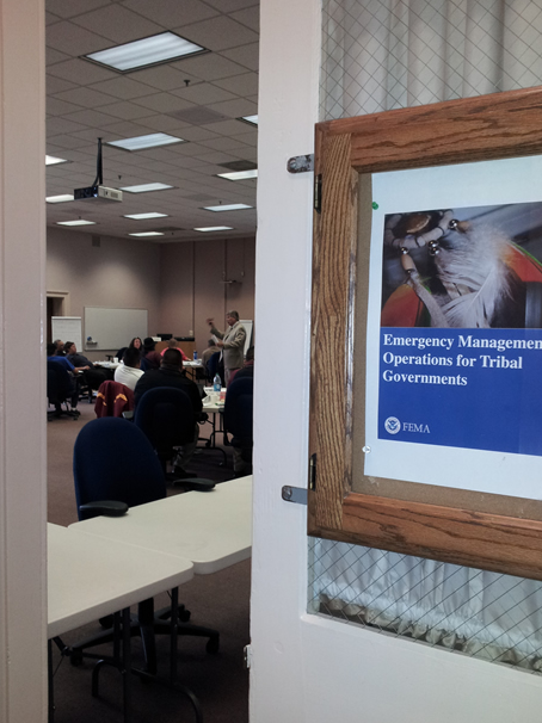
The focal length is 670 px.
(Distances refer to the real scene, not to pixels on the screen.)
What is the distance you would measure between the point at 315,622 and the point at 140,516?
1.28m

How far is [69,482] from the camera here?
580cm

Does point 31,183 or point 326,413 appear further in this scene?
point 31,183

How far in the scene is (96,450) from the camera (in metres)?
2.75

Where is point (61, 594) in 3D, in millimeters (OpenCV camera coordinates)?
(-574, 640, 1837)

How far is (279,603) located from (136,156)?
24.6ft

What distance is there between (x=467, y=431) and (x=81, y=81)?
5487 millimetres

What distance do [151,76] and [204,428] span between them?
4691 mm

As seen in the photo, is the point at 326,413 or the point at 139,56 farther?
the point at 139,56

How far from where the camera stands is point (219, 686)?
2.63m

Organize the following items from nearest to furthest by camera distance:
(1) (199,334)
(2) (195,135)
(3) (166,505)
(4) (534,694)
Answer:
1. (4) (534,694)
2. (3) (166,505)
3. (2) (195,135)
4. (1) (199,334)

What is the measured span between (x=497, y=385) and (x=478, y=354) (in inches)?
2.5

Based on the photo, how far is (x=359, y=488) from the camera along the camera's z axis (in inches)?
50.8

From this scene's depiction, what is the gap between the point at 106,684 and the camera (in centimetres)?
265

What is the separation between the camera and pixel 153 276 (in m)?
16.4

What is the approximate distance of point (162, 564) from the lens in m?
2.05

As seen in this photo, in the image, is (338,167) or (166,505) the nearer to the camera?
(338,167)

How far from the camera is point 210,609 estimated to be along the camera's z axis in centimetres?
332

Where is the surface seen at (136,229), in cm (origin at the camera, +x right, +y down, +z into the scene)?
(-279, -274, 1414)

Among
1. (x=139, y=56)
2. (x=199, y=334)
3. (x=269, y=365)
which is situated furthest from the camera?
(x=199, y=334)

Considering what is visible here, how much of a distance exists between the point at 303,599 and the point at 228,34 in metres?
4.29

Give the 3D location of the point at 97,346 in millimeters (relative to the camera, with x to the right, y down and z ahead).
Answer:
(-3856, -327, 15032)

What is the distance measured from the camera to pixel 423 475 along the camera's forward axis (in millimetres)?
1239
